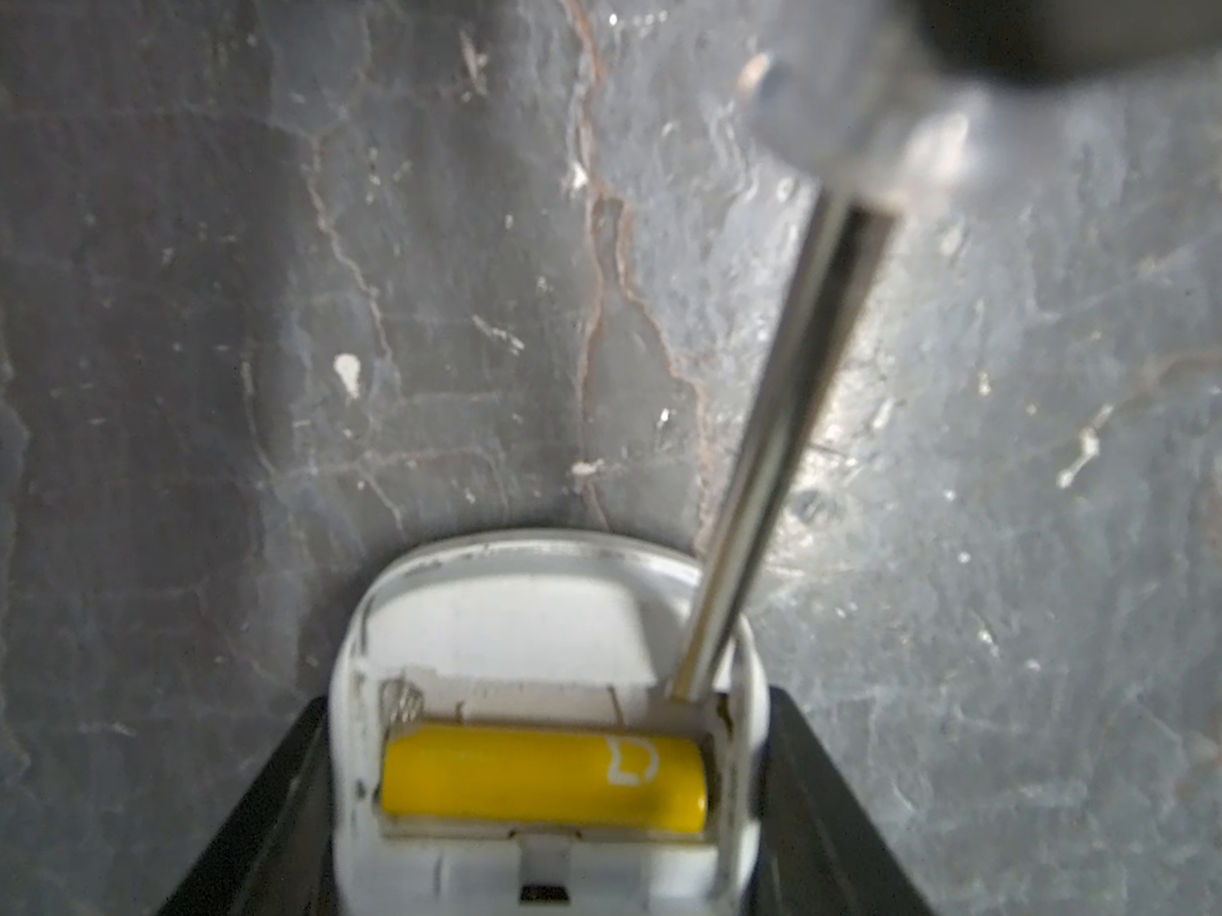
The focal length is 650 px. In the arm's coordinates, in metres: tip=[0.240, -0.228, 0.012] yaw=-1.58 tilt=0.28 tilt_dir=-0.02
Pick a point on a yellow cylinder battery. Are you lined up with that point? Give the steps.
Yellow cylinder battery: at (543, 782)
Where the gripper would land: (538, 739)
Gap right in the picture: about 0.000 m
Gap up in the picture: about 0.004 m
Picture right, in the arm's axes = (cos(yaw), sin(yaw)) = (cos(-1.58), sin(-1.58)) = (-0.009, -1.000)
Picture up, in the arm's axes = (-sin(yaw), cos(yaw)) = (1.000, -0.009)
Move = gap right * picture right + gap up * picture up = 0.000 * (-0.009, -1.000) + 0.004 * (1.000, -0.009) = (0.004, 0.000) m
Goal = tip + move = (0.240, -0.228) + (0.004, 0.000) = (0.244, -0.228) m
Length of the move = sqrt(0.004^2 + 0.000^2) = 0.004 m
Lined up (within 0.02 m)? 0.004 < 0.02, so yes
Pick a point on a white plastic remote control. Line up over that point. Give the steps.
White plastic remote control: at (510, 618)
Where the gripper would land: (538, 739)
Gap right in the picture: about -0.004 m
Gap up in the picture: about 0.025 m
Picture right, in the arm's axes = (cos(yaw), sin(yaw)) = (cos(-1.58), sin(-1.58)) = (-0.009, -1.000)
Picture up, in the arm's axes = (-sin(yaw), cos(yaw)) = (1.000, -0.009)
Move = gap right * picture right + gap up * picture up = -0.004 * (-0.009, -1.000) + 0.025 * (1.000, -0.009) = (0.025, 0.004) m
Goal = tip + move = (0.240, -0.228) + (0.025, 0.004) = (0.265, -0.224) m
Length of the move = sqrt(0.025^2 + 0.004^2) = 0.025 m
Lined up before moving (within 0.02 m)? 0.025 >= 0.02, so no
